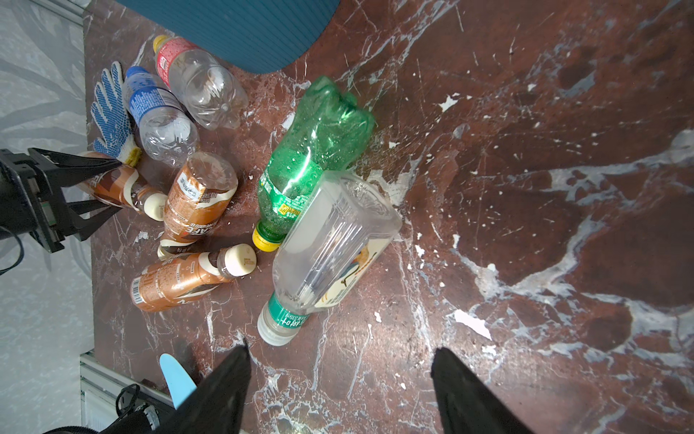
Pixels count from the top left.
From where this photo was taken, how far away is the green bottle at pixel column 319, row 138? I'd estimate 17.6 cm.
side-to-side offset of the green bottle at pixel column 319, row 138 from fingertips Something like 1.1 cm to the left.
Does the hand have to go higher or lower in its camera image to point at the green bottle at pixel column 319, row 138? Up.
